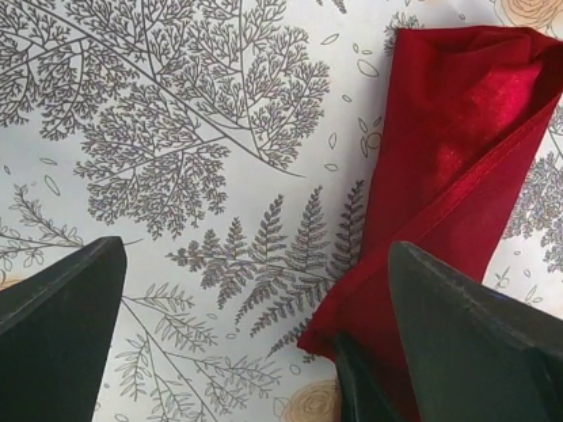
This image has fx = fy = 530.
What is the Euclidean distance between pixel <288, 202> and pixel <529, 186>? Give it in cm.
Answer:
about 13 cm
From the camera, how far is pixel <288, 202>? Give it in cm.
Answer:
about 23 cm
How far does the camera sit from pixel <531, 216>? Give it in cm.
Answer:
about 28 cm
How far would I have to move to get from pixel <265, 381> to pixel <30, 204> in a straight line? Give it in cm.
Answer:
about 15 cm
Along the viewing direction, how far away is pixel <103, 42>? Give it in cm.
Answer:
about 17 cm
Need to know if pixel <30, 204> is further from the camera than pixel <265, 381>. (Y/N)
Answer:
N
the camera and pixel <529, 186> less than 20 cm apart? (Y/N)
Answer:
N
